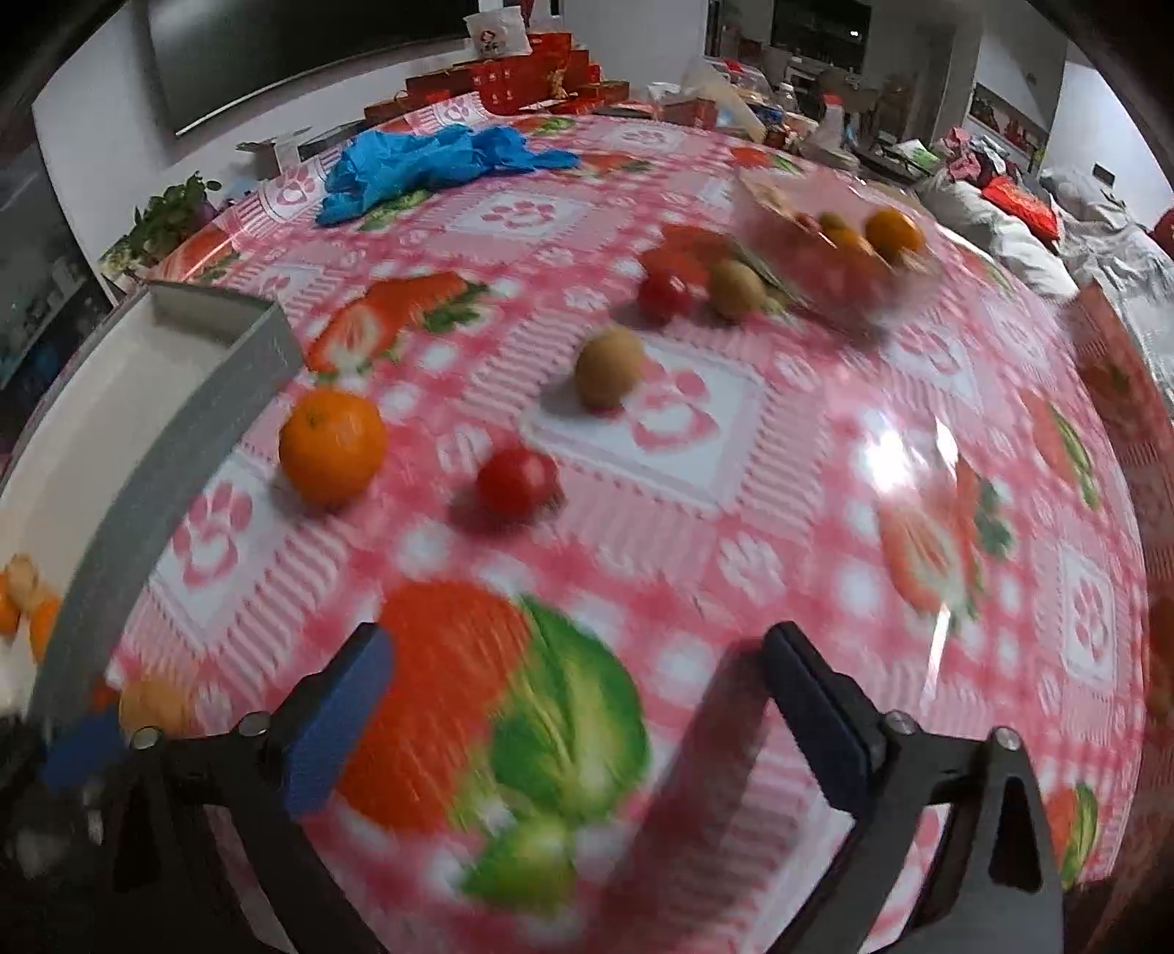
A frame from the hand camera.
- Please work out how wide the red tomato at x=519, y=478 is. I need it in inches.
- About 1 in across.
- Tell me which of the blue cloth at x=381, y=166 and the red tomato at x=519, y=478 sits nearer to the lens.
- The red tomato, by the look of it.
